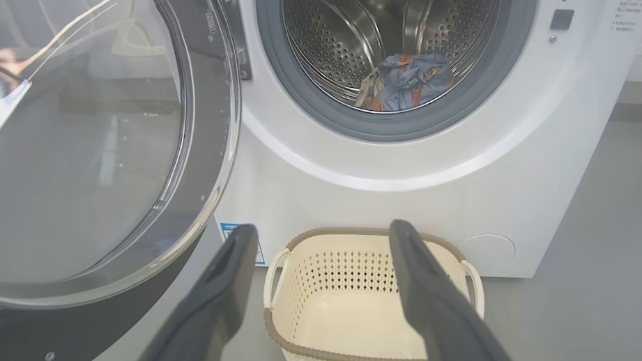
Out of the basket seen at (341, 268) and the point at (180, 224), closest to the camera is the point at (180, 224).
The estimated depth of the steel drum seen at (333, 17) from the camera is 67.4 cm.
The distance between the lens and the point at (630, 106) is 110.3 cm.
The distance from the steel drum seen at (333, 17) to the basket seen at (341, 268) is 48.6 cm.
